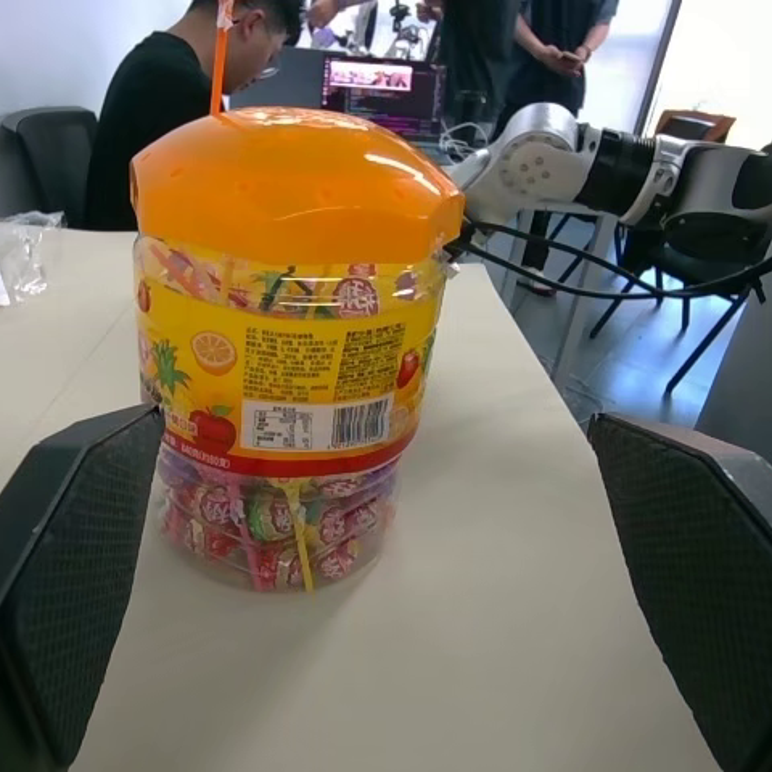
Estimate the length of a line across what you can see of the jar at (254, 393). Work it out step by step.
Physical size ≈ 18.4 cm
Edge pixels: (217, 568), (314, 110)
Size in the image = √((314 − 217)² + (568 − 110)²) = 468 px
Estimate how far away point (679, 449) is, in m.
0.077
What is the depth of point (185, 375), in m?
0.217
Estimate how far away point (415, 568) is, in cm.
32.3
